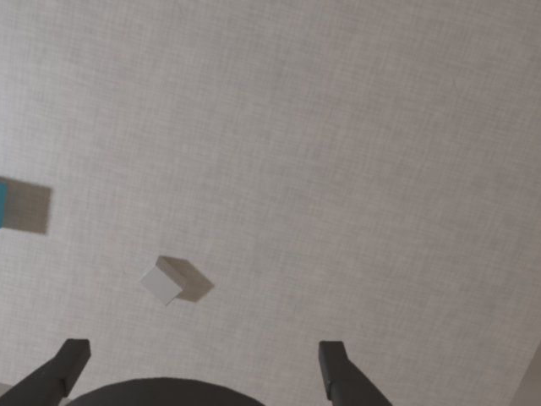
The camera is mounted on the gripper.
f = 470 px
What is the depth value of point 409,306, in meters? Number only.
0.540
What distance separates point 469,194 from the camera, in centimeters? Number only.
50.8
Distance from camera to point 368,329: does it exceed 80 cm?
nope
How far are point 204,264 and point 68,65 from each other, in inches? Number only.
9.7
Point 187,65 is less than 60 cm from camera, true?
yep
